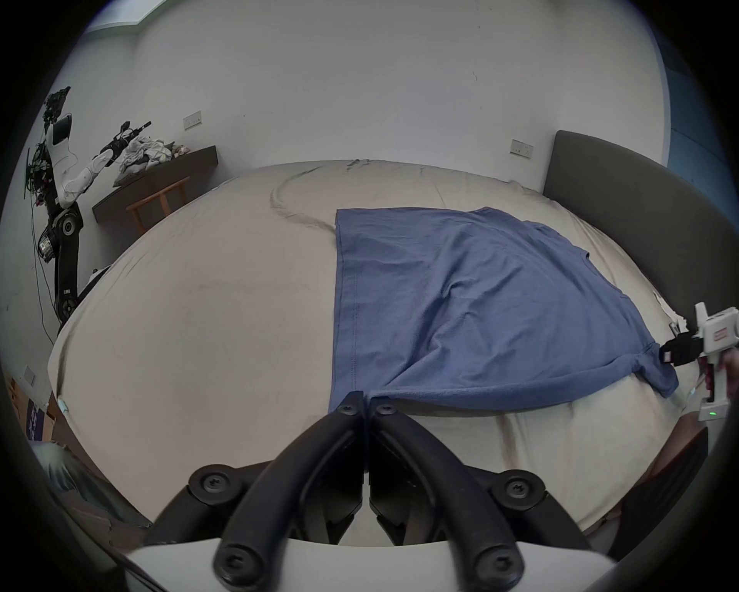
**Measure how much further back pixel [348, 134] is relative to pixel [316, 361]. Tell me briefly.**
About 82 cm further away.

**Measure how much further back pixel [402, 130] is relative to pixel [529, 441]. Tell me briefly.**
About 86 cm further away.

**Measure how much further back pixel [296, 203] is relative to pixel [245, 409]. Tell me briefly.**
About 38 cm further away.

**How far away does pixel [448, 375] sit from the point where this was shot? Tell me briefly.**
I'd estimate 18 cm.

**what is distance between pixel [245, 409] and pixel [348, 134]
Tell me briefly.**
Approximately 134 cm.

**Say how far pixel [316, 361] is from pixel [402, 130]. Tell me briefly.**
Roughly 130 cm.

**Any idea how far pixel [529, 441] is from pixel [296, 203]? Tell me briefly.**
Around 66 cm, point to point.

